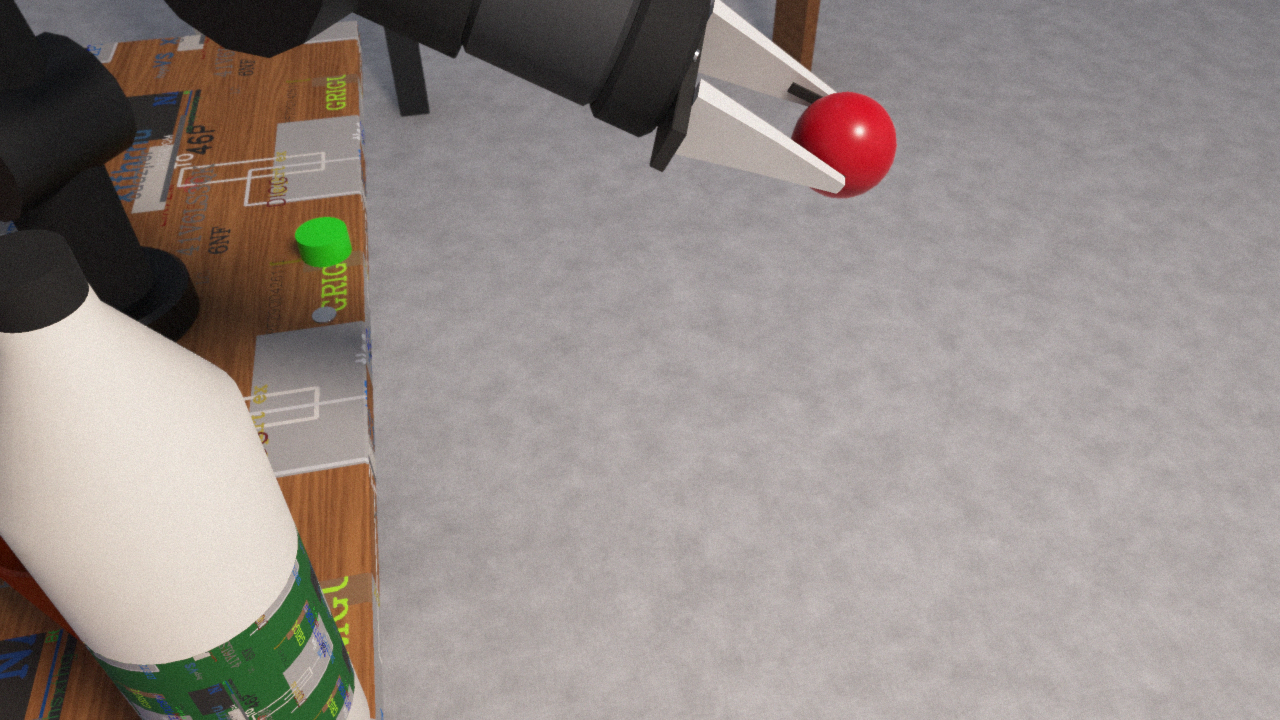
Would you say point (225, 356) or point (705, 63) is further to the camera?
point (225, 356)

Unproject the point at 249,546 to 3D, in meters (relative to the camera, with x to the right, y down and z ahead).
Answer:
(-0.144, 0.069, 0.350)

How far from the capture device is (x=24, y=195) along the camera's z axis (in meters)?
0.58

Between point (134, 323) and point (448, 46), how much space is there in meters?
0.14

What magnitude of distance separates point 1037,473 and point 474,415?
37.10 inches

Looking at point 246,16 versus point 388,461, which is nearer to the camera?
point 246,16

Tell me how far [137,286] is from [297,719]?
408mm

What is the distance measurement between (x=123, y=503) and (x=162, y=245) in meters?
0.57

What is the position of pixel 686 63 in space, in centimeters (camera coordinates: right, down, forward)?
(1.7, -10.7, 34.3)

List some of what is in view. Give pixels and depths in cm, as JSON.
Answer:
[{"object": "ball", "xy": [849, 140], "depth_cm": 36.9}, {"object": "coin", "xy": [324, 315], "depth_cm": 73.5}]

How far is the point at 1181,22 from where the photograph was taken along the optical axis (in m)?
2.80

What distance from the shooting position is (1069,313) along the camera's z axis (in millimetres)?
1835

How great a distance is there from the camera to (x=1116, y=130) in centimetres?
234.2

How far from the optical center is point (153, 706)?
1.243 feet

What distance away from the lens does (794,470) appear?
60.93 inches

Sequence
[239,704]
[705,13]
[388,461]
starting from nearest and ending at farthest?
1. [705,13]
2. [239,704]
3. [388,461]

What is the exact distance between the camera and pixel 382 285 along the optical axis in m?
1.90

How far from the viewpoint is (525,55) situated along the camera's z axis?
1.130 ft
